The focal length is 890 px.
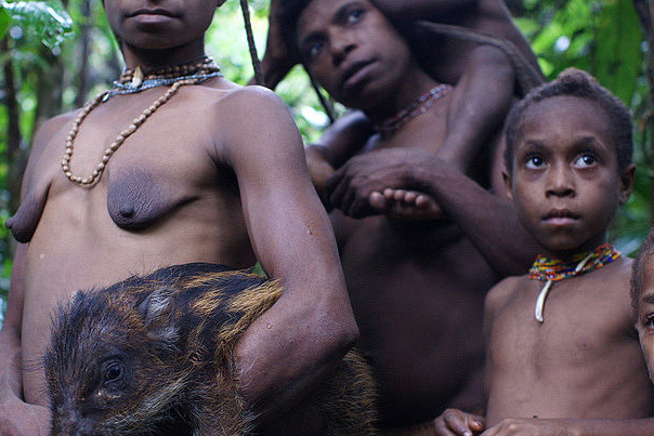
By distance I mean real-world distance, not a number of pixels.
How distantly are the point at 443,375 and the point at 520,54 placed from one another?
3.04ft

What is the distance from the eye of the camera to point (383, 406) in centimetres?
227

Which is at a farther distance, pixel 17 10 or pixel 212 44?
pixel 212 44

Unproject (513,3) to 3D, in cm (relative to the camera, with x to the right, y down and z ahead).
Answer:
(96, -110, 465)

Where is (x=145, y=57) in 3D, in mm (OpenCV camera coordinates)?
(-416, -366, 2050)

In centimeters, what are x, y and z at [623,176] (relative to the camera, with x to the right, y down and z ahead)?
(68, -9, 205)

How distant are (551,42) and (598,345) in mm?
3012

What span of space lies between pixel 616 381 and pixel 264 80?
127 cm

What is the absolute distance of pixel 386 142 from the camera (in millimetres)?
2567

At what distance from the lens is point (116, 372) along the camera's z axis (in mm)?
1488

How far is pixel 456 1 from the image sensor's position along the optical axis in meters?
2.55

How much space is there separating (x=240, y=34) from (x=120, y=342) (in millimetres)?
7004

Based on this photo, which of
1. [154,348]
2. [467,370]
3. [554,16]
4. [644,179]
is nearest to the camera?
[154,348]

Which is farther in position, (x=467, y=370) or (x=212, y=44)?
(x=212, y=44)

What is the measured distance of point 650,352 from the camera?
5.03 feet

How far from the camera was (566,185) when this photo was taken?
1.88 meters

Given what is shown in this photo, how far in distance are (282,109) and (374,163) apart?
18.0 inches

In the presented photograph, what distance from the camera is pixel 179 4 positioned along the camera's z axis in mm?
1931

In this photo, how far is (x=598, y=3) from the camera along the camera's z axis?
16.3ft

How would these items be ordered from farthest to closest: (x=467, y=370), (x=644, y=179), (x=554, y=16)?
(x=554, y=16) → (x=644, y=179) → (x=467, y=370)

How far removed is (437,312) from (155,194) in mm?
849

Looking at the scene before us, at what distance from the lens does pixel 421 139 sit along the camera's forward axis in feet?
8.06

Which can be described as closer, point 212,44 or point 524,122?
point 524,122
